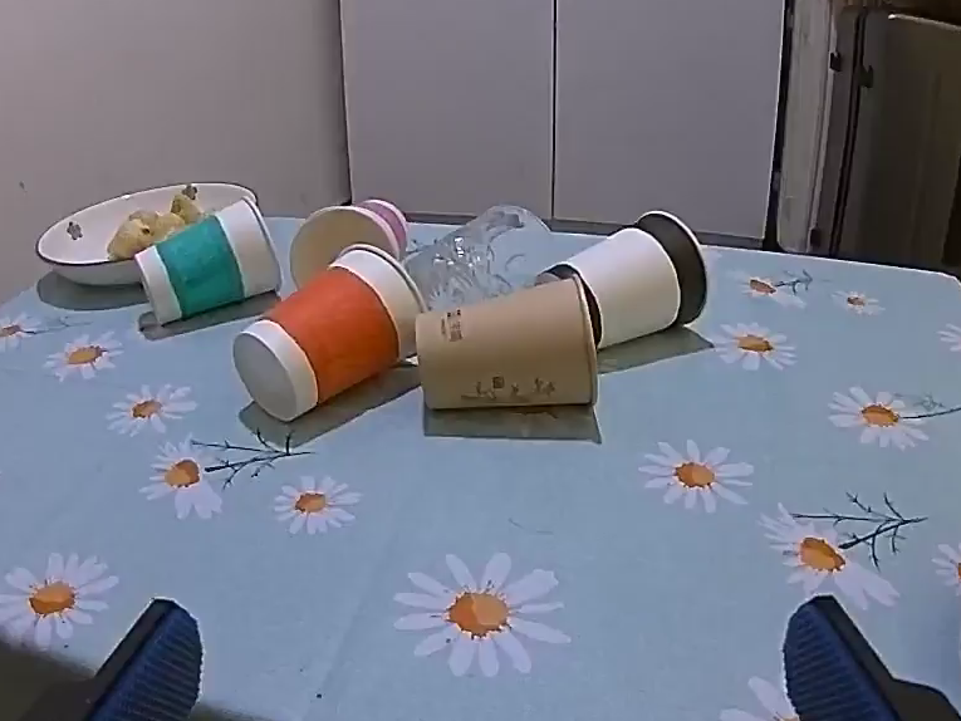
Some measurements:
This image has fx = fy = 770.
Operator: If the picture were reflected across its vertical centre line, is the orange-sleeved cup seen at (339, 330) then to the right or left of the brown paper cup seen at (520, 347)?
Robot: right
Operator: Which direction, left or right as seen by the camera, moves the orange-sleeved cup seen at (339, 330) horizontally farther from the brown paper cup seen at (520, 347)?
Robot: left
